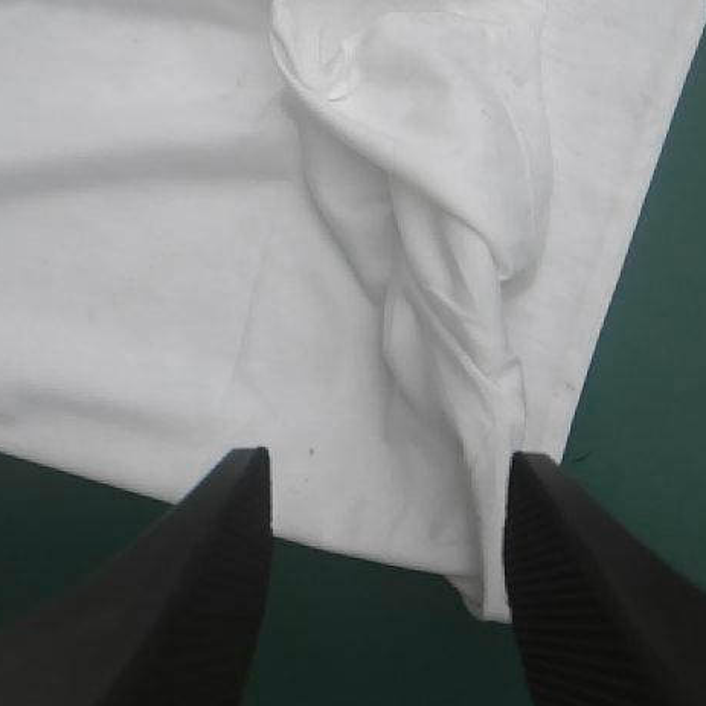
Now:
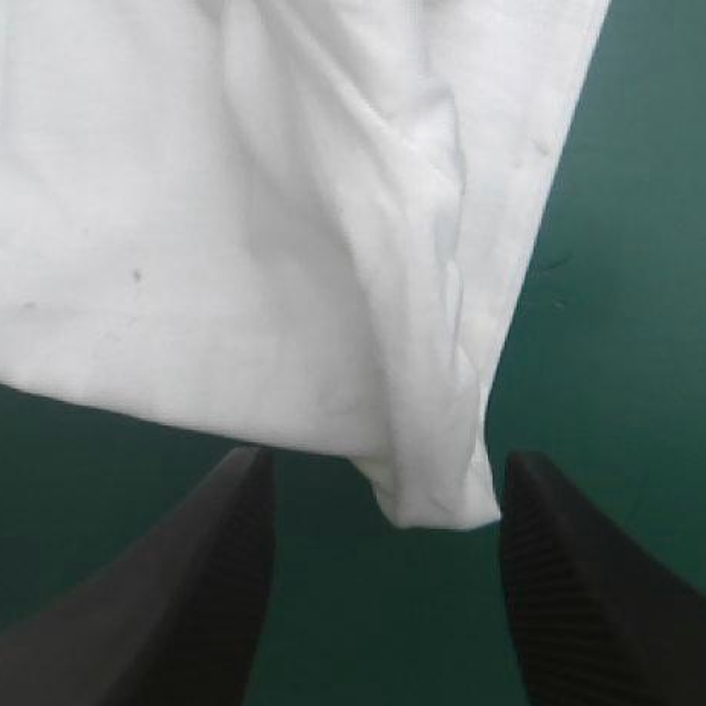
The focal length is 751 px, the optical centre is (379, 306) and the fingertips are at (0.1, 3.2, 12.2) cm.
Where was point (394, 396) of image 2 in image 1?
[485, 533]
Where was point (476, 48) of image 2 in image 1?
[529, 325]
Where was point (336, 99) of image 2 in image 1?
[458, 363]
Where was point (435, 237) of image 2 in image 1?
[511, 439]
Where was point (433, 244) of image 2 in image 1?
[510, 443]
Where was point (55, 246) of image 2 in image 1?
[268, 427]
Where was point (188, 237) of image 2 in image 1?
[351, 426]
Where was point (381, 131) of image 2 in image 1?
[483, 382]
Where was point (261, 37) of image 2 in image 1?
[413, 324]
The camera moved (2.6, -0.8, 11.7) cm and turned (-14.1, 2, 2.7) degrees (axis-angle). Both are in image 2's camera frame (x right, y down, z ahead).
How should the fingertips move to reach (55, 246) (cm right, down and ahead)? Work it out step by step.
Same point in image 1: (268, 427)
Lens distortion: small
With the camera's turn undone = (268, 427) rotated by (14.1, -2, -2.7) degrees = (244, 247)
Shift in x = 244 - 55 = 189 px
Pixels from centre = 244 - 379 = -135 px
Depth = (focal length * move right - pixels from centre * move ahead) / shift = (751 * 2.6 - (-135) * 11.7) / 189 = (1952.6 - (-1579.5)) / 189 = 3532.1 / 189 = 18.7 cm
Right of the camera = (x - centre x) * depth / focal length = (55 - 379) * 18.7 / 751 = -8.1 cm
Down from the camera = (y - centre y) * depth / focal length = (246 - 306) * 18.7 / 751 = -1.5 cm
Offset = (right, down, depth) - fingertips = (-8.1, -1.5, 18.7) - (0.1, 3.2, 12.2) = (-8.2, -4.7, 6.5) cm
Between the fingers? no
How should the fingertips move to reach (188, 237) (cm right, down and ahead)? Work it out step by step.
Same point in image 1: (351, 426)
Lens distortion: small
With the camera's turn undone = (351, 426) rotated by (14.1, -2, -2.7) degrees = (326, 242)
Shift in x = 326 - 188 = 138 px
Pixels from centre = 326 - 379 = -53 px
Depth = (focal length * move right - pixels from centre * move ahead) / shift = (751 * 2.6 - (-53) * 11.7) / 138 = (1952.6 - (-620.1)) / 138 = 2572.7 / 138 = 18.6 cm
Right of the camera = (x - centre x) * depth / focal length = (188 - 379) * 18.6 / 751 = -4.7 cm
Down from the camera = (y - centre y) * depth / focal length = (237 - 306) * 18.6 / 751 = -1.7 cm
Offset = (right, down, depth) - fingertips = (-4.7, -1.7, 18.6) - (0.1, 3.2, 12.2) = (-4.8, -4.9, 6.4) cm
Between the fingers? no
